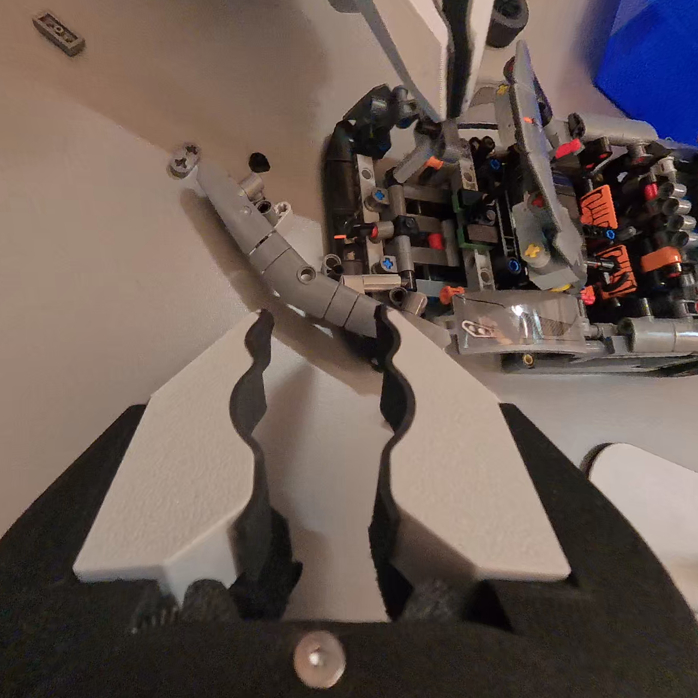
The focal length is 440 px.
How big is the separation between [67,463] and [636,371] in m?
0.281

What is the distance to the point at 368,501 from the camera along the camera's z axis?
0.174m

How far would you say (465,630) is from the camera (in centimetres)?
5.3

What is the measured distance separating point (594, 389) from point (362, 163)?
0.171m

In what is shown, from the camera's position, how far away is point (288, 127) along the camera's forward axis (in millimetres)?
201

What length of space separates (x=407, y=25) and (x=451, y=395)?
120mm

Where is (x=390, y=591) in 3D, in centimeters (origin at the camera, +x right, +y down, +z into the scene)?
(1.5, 9.3, 16.7)

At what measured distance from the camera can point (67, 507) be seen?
0.068 m

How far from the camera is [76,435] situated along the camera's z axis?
5.39 inches

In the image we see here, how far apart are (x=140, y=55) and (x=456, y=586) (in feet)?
0.713

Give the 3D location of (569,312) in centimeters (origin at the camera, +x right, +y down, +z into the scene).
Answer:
(8.7, -1.4, 18.0)

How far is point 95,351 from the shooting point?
14.5 centimetres

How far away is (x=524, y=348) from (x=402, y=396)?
0.086 metres

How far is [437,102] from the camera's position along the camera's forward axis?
0.515 feet

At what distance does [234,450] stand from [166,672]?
0.037m

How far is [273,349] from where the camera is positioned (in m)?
0.173

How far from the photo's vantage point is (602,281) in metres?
0.205

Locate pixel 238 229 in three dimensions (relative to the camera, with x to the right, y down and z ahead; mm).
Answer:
(-41, -44, 160)
